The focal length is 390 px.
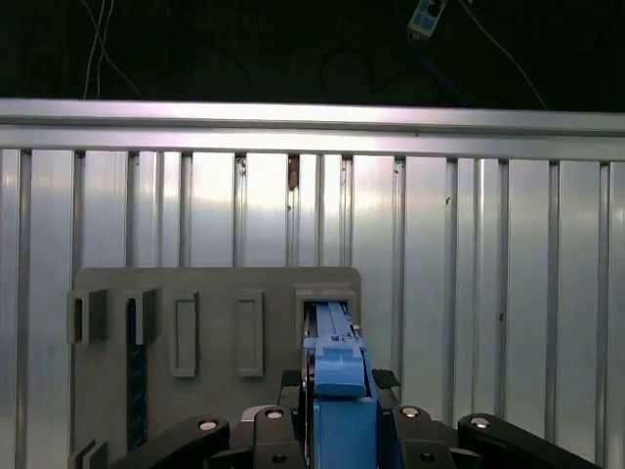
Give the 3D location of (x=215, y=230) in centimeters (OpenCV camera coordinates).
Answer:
(-7.0, -0.6, 28.8)

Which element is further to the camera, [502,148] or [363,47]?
[363,47]

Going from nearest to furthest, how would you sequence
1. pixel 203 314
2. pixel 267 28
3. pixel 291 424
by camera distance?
pixel 291 424 → pixel 203 314 → pixel 267 28

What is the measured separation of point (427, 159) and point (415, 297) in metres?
0.104

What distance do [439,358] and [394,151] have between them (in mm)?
159

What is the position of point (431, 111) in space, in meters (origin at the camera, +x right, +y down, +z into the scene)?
(0.091, -0.095, 0.290)

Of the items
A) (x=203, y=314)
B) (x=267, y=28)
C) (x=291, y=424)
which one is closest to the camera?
(x=291, y=424)

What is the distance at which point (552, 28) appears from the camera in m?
1.125

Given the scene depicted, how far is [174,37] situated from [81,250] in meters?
1.026

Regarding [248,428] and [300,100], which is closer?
[248,428]

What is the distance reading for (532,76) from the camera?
1124 millimetres

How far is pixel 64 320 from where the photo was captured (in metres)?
0.285

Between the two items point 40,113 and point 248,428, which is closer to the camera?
point 248,428

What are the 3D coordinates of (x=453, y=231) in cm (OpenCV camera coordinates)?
(10.9, -0.6, 29.5)

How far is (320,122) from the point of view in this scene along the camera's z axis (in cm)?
28.8

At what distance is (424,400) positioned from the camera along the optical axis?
0.290m

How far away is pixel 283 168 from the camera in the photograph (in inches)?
11.41

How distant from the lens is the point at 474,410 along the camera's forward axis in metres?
0.291

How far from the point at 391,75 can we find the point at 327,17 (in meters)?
0.247

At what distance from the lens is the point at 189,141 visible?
28.8 cm

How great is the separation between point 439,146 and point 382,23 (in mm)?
988

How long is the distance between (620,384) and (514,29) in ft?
3.796

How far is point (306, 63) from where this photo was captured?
1104 mm
